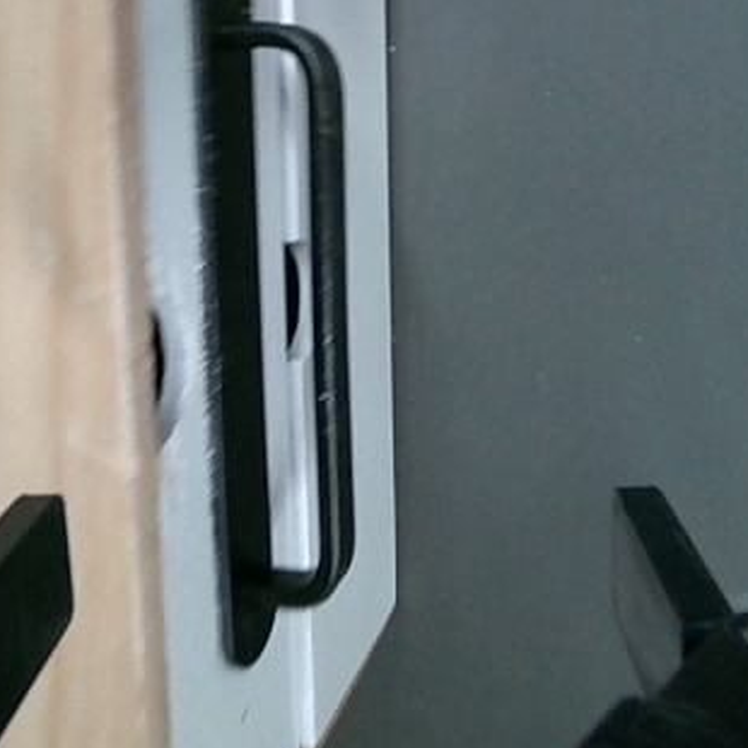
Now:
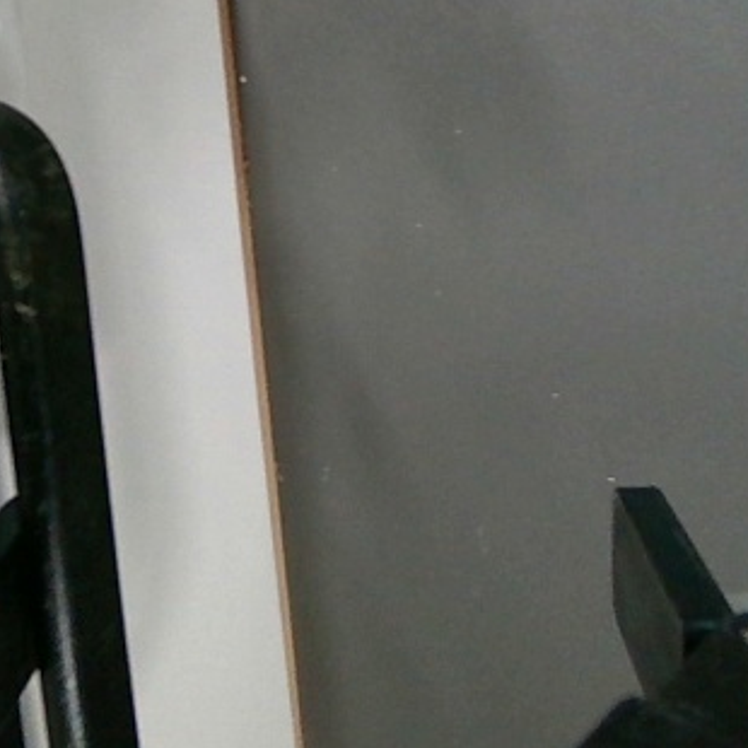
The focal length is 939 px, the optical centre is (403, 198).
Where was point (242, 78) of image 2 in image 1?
[393, 48]
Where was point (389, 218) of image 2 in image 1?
[492, 152]
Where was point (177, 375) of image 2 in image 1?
[355, 244]
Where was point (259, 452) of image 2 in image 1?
[386, 315]
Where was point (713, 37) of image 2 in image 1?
[726, 40]
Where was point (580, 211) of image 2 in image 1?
[628, 152]
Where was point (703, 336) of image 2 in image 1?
[706, 241]
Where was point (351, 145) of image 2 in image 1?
[468, 100]
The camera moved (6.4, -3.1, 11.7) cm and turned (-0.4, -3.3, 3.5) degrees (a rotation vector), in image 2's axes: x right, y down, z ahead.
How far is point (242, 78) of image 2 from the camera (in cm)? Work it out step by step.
In image 1: (393, 48)
Lens distortion: small
With the camera's turn undone = (393, 48) rotated by (0.4, 3.3, -3.5) degrees = (438, 40)
Parallax in x = 438 - 242 = 196 px
Pixels from centre = 438 - 403 = 35 px
Depth = (focal length * move right - pixels from centre * move ahead) / parallax = (939 * 6.4 - 35 * 11.7) / 196 = (6009.6 - 409.5) / 196 = 5600.1 / 196 = 28.6 cm
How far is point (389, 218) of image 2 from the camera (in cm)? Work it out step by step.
In image 1: (492, 152)
Lens distortion: small
With the camera's turn undone = (492, 152) rotated by (0.4, 3.3, -3.5) degrees = (544, 138)
Parallax in x = 544 - 389 = 155 px
Pixels from centre = 544 - 403 = 141 px
Depth = (focal length * move right - pixels from centre * move ahead) / parallax = (939 * 6.4 - 141 * 11.7) / 155 = (6009.6 - 1649.7) / 155 = 4359.9 / 155 = 28.1 cm
